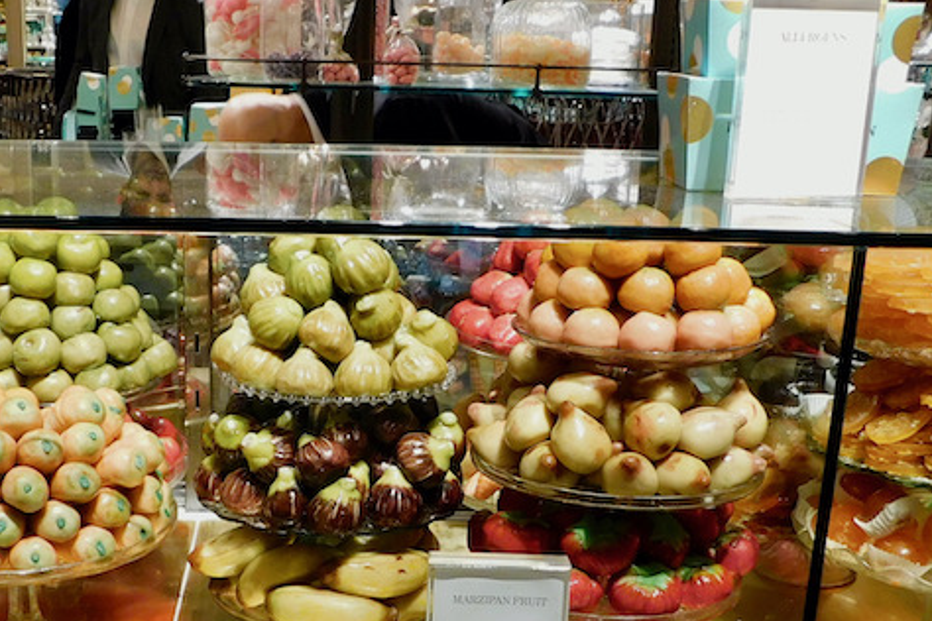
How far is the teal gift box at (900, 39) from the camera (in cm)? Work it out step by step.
Endpoints: (887, 2), (880, 70)
Physical size ≈ 8.8 cm
Size in the image = √((887 − 880)² + (70 − 2)²) = 68 px
Focal length ≈ 1090 px
Depth = focal length × physical size ÷ size in the image = 1090 × 8.8 ÷ 68 = 141.1 cm
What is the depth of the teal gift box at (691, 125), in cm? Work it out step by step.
Endpoints: (697, 75), (688, 191)
Physical size ≈ 15.2 cm
Size in the image = √((697 − 688)² + (191 − 75)²) = 116 px
Depth = focal length × physical size ÷ size in the image = 1090 × 15.2 ÷ 116 = 142.8 cm
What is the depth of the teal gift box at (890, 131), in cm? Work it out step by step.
Endpoints: (898, 73), (875, 195)
Physical size ≈ 16.4 cm
Size in the image = √((898 − 875)² + (195 − 73)²) = 124 px
Depth = focal length × physical size ÷ size in the image = 1090 × 16.4 ÷ 124 = 144.2 cm
